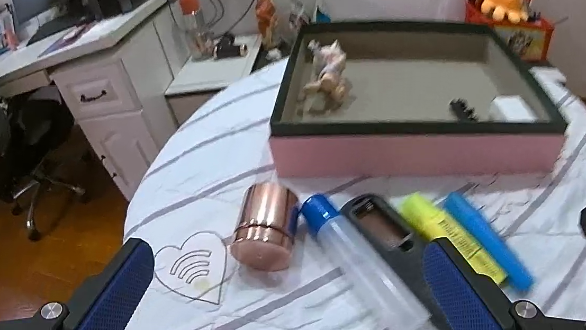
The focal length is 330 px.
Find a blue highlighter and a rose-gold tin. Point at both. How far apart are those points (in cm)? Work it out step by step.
Blue highlighter: at (486, 237), depth: about 19.9 cm
Rose-gold tin: at (264, 234), depth: about 21.1 cm
Difference in the image plane: about 16.1 cm
Depth difference = 21.1 - 19.9 = 1.2 cm
Straight-line distance = sqrt(difference in the image plane^2 + depth difference^2) = sqrt(16.1^2 + 1.2^2) = 16.1 cm
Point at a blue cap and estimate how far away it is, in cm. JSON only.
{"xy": [319, 211], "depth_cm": 23.3}
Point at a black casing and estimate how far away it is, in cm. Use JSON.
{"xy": [391, 242], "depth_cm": 22.0}
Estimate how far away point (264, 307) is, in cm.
20.4
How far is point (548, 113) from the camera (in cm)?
24.3
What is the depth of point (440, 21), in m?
0.394
